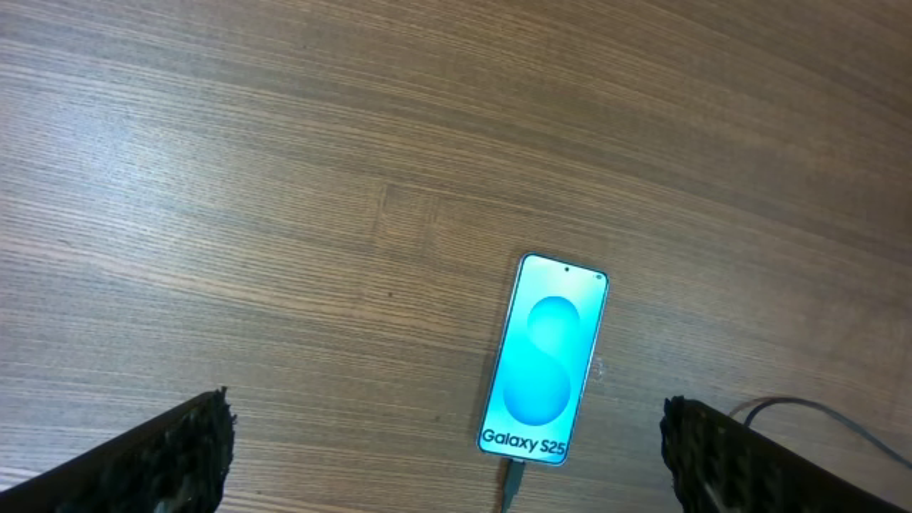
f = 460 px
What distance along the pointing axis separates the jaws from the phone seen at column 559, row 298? Around 21.8 cm.
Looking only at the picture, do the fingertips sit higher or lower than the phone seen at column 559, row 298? Lower.
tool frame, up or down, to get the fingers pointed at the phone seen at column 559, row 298 Down.
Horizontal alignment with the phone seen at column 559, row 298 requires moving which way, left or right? Right.
